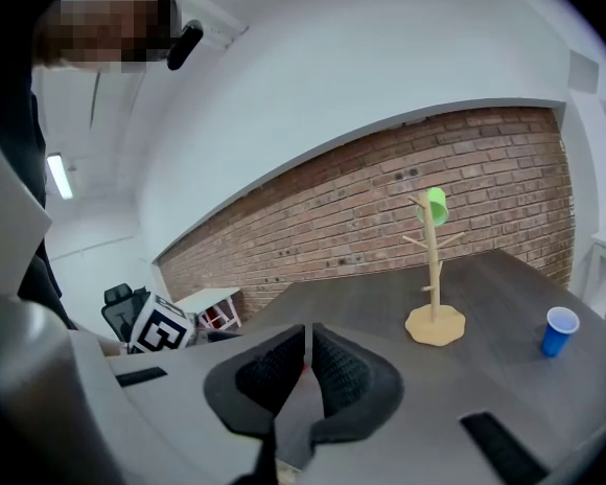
In the depth comparison of pixel column 194, row 165 and pixel column 424, row 239, the closer one is pixel column 424, row 239.
In this image, the depth of pixel column 302, row 322 is roughly 56.9 cm.
Measured in 3D, the distance from pixel column 385, row 323 to pixel column 251, row 252 is 105.2 cm.
